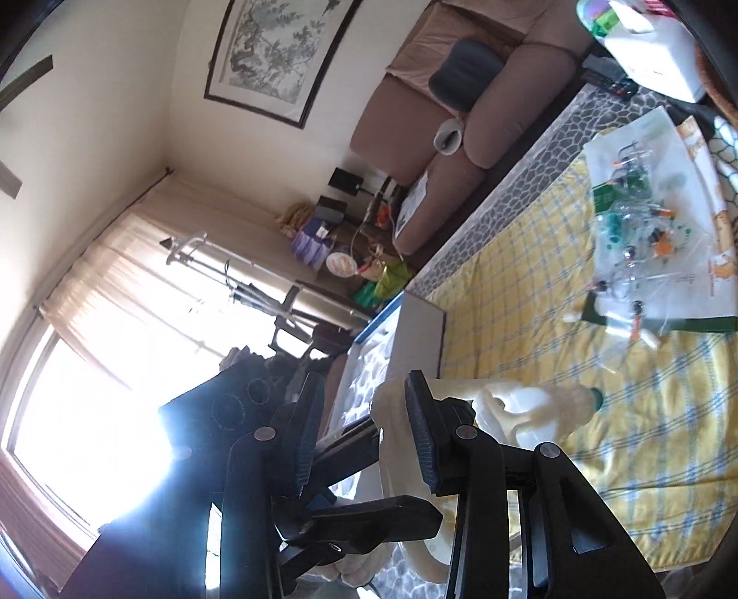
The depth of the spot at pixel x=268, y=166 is 7 feet.
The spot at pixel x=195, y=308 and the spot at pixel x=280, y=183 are 4 feet apart.
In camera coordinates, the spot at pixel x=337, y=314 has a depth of 7 feet.
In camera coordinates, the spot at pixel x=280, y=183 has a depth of 7 feet.
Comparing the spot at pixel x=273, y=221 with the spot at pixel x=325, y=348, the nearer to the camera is the spot at pixel x=325, y=348.
